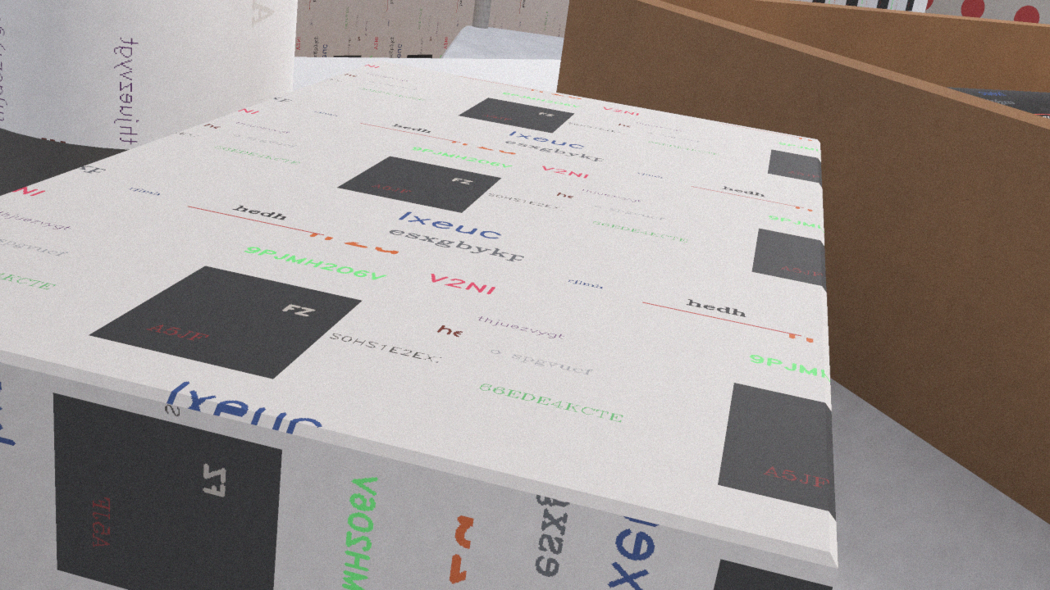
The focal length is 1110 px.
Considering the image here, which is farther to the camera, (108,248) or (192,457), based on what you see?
(108,248)

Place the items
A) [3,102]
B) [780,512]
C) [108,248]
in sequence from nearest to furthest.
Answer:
[780,512] < [108,248] < [3,102]

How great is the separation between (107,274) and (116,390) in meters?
0.026

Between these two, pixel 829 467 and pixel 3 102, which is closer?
pixel 829 467

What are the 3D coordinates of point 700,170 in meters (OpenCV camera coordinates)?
(0.032, -0.022, 0.200)

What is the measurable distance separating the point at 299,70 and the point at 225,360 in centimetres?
47.4

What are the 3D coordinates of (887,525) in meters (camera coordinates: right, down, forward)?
(0.071, 0.045, 0.217)

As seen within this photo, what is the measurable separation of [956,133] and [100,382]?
0.200 m

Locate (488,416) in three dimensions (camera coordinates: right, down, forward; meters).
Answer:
(-0.003, 0.011, 0.101)

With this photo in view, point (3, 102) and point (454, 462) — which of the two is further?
point (3, 102)

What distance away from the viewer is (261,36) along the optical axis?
10.07 inches

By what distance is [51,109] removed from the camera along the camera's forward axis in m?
0.241

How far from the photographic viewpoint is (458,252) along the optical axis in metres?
0.141

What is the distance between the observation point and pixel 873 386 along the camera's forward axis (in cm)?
26.8

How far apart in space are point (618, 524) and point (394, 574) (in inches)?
0.82

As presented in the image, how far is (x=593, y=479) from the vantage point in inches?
3.65

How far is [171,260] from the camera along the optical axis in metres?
0.126

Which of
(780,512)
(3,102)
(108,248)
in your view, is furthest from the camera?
(3,102)

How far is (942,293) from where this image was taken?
248 millimetres

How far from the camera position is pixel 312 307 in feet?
0.389

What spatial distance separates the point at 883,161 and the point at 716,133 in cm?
5.3

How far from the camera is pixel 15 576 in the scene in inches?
4.24

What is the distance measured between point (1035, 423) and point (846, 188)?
0.074m
